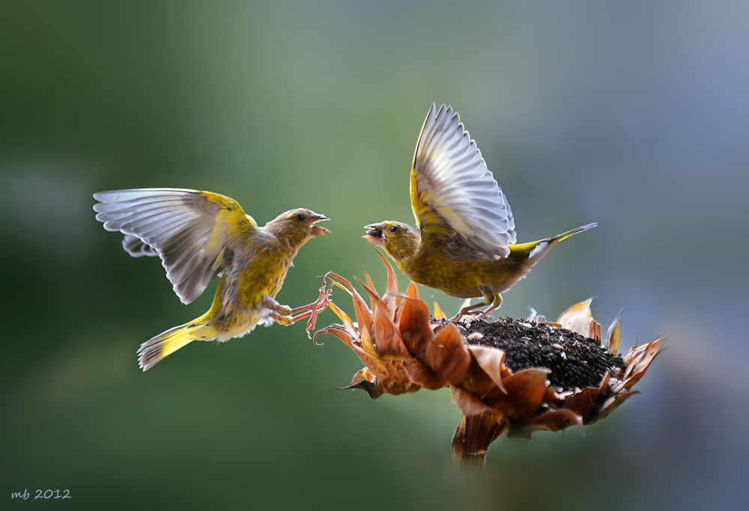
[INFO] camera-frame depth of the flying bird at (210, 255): 37.7cm.
